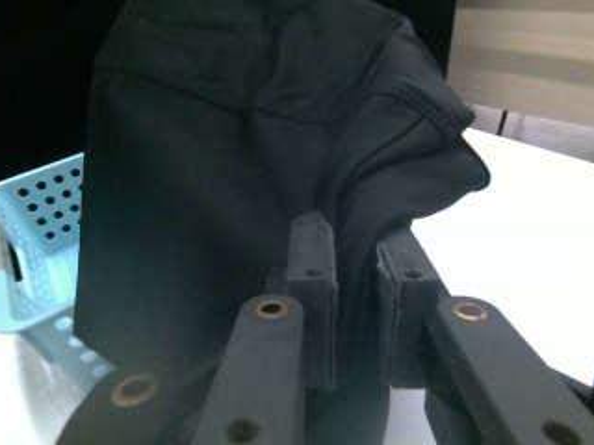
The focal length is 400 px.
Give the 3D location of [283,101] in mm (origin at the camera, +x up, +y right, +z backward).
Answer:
(44, -5, -145)

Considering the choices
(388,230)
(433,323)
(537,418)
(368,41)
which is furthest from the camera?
(368,41)

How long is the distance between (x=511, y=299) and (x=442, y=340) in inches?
9.81

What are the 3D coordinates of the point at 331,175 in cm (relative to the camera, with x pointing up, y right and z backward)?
(1.4, 1.0, -11.9)

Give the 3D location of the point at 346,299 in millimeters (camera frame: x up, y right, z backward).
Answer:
(-19, 12, -97)

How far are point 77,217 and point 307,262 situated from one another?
1.287ft

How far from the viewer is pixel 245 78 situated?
15.9cm

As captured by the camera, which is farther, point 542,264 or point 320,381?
point 542,264

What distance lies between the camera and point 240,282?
145 mm

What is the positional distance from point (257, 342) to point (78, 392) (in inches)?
10.58

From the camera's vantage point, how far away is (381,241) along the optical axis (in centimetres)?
9.3

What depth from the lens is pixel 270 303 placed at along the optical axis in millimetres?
74

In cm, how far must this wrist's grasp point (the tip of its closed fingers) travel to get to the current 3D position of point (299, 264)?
3.0

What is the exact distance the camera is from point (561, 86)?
1261mm

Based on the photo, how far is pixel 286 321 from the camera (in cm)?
6.9

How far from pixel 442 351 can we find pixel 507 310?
241mm

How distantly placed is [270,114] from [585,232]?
0.990ft

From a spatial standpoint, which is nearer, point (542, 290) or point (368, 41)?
point (368, 41)

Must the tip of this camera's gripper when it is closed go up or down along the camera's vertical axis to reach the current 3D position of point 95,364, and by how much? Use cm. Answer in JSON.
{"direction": "down", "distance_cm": 8.0}

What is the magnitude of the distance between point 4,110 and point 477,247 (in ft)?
2.454

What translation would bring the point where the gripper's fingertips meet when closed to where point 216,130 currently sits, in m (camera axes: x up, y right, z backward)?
(0.044, -0.044, -0.046)

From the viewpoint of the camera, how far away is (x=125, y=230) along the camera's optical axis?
0.172 m

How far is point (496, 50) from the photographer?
1.331m

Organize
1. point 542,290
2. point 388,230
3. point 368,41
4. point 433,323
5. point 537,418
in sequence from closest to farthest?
point 537,418, point 433,323, point 388,230, point 368,41, point 542,290

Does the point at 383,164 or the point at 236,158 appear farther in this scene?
the point at 236,158

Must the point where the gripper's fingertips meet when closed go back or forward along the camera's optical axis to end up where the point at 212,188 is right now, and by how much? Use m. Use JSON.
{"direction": "forward", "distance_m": 0.036}

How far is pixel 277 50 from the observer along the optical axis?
15.3 cm
